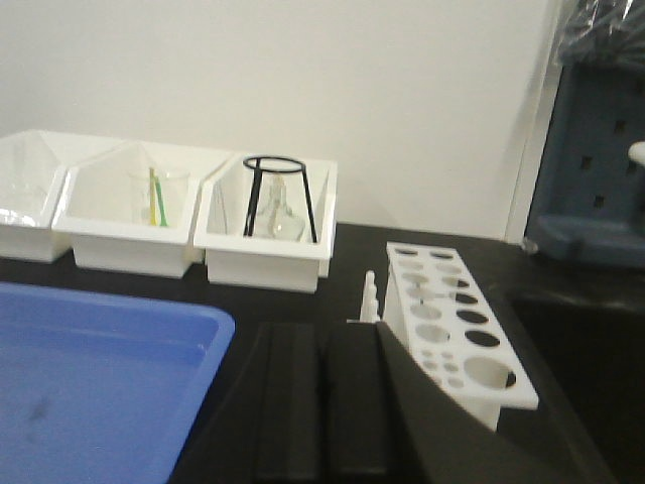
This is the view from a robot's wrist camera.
Prompt: What is the distance between the camera and the point at (115, 406)?
Response: 38.6 cm

Prompt: Which is the more faraway one, the point at (325, 116) or the point at (409, 273)?
Response: the point at (325, 116)

Prompt: Please identify which of the point at (466, 242) and the point at (151, 330) is nearest the camera.
Response: the point at (151, 330)

